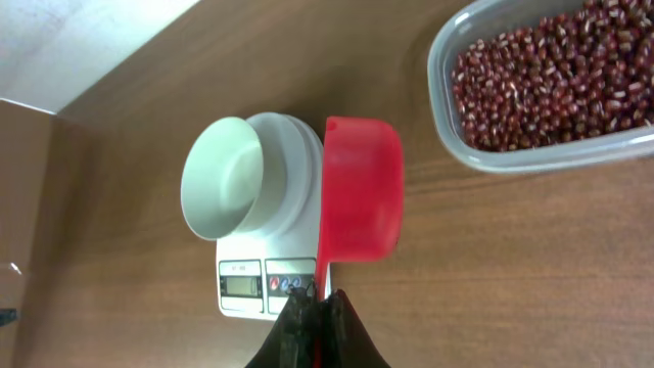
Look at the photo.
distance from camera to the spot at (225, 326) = 394 millimeters.
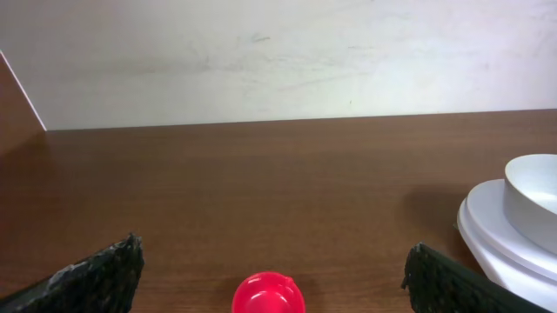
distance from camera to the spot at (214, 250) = 315 millimeters.
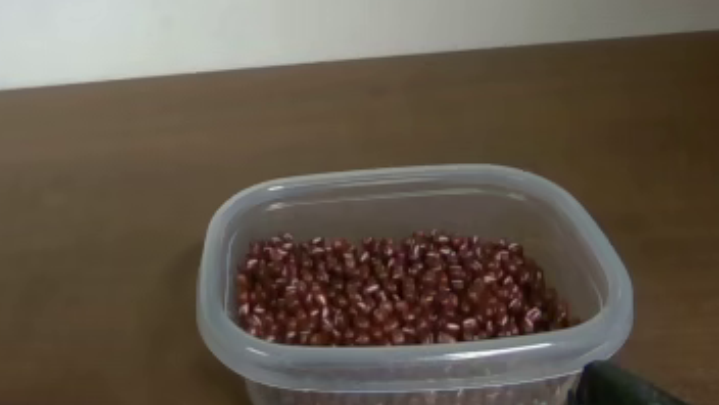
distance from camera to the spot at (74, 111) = 543 millimeters.
